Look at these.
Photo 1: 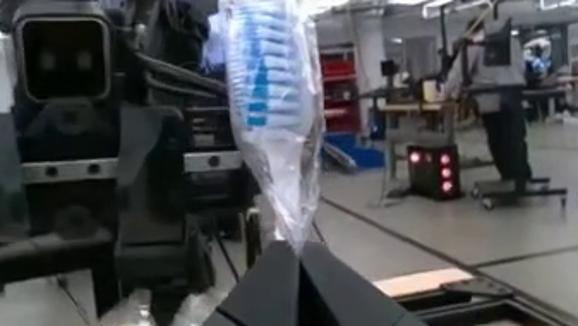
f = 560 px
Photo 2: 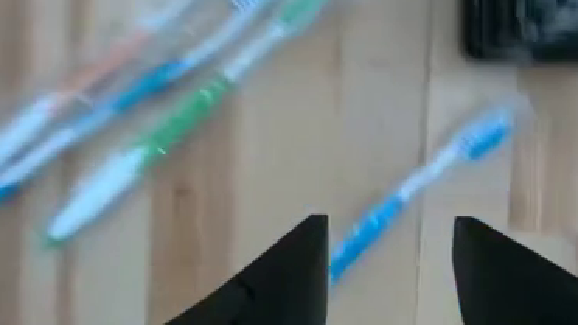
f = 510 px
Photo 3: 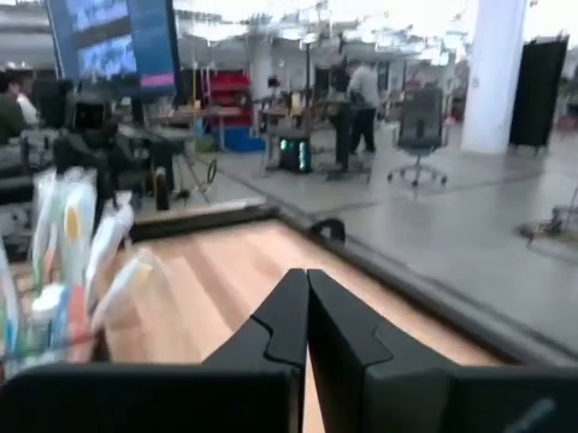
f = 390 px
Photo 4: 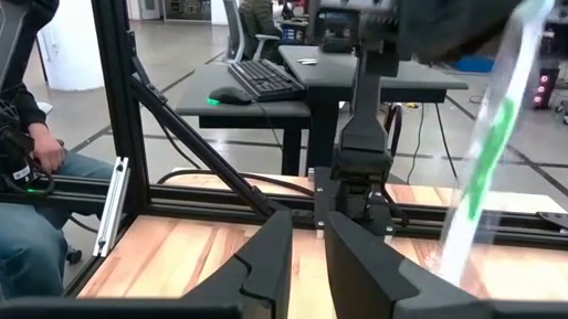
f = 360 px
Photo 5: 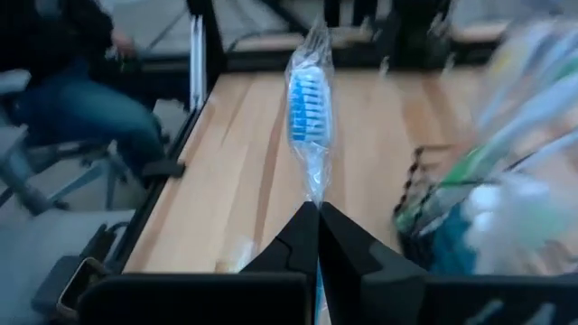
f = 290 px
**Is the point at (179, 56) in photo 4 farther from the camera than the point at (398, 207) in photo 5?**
yes

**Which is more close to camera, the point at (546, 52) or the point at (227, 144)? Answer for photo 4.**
the point at (546, 52)

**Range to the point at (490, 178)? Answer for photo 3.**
5.06m

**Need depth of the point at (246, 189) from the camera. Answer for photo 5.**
0.36m

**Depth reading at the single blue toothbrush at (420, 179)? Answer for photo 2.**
0.25m

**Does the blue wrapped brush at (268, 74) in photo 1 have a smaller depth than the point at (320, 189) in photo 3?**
yes

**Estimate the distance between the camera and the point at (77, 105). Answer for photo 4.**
3.47m

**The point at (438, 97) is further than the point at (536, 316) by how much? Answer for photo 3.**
2.89m

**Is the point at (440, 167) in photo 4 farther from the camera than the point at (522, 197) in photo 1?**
no

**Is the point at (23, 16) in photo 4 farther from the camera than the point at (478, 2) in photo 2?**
yes

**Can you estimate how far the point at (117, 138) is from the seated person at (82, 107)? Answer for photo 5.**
0.13m

